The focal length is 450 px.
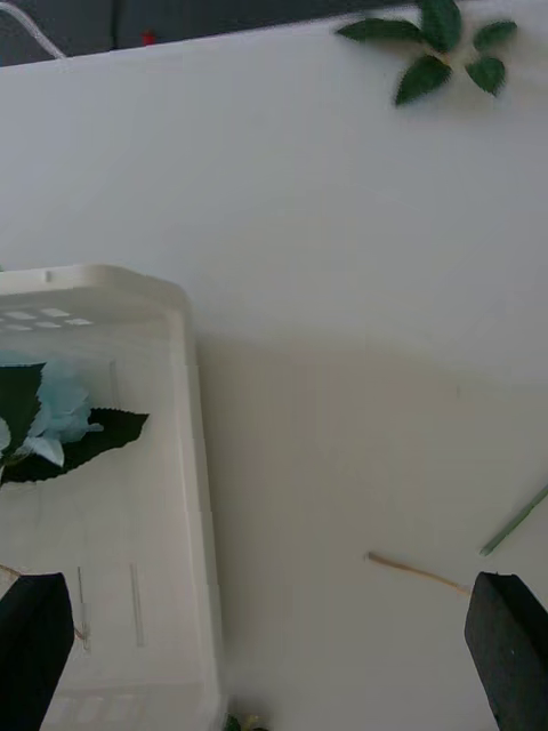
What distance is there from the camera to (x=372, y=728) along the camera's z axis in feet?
1.284

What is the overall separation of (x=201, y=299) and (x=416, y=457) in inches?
9.01

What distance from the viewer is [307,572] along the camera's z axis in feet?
1.276

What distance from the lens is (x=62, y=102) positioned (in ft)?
1.257

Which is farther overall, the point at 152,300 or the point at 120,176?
the point at 120,176

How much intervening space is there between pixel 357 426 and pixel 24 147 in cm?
37.7

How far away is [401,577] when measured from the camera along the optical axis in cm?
38.7

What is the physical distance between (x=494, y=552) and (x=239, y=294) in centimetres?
31.5

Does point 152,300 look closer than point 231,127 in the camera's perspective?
Yes

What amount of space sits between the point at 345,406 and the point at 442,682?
0.259 m

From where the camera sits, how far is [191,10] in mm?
960

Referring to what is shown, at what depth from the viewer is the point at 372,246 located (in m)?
0.381

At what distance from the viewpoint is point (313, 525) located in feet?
1.272

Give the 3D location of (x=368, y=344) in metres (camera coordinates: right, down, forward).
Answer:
(0.082, -0.018, 0.383)

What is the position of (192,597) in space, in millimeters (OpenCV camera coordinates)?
(-69, 204, 390)

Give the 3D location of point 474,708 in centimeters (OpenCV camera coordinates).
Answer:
(17.8, 30.2, 38.9)

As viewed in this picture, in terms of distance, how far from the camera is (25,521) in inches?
15.48

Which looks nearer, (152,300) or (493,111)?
(152,300)

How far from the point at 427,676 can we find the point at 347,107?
0.499 metres

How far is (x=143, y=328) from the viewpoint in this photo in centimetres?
38.0

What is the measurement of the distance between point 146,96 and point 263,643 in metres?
0.487
